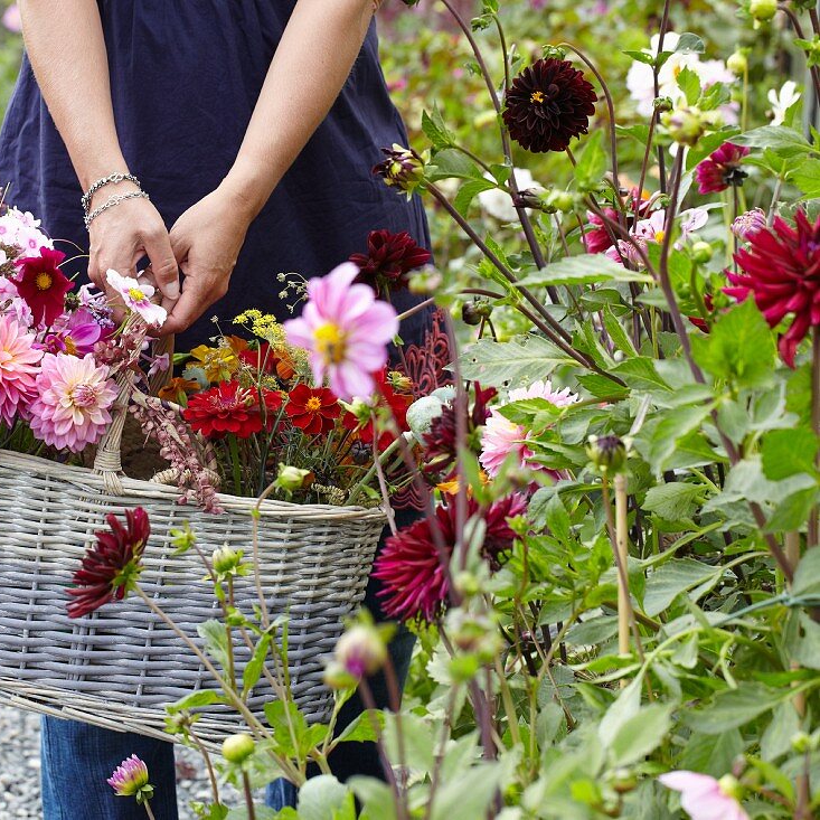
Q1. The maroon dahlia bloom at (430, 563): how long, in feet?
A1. 0.4

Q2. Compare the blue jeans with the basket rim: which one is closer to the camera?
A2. basket rim

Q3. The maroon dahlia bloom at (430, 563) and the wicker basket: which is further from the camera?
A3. wicker basket

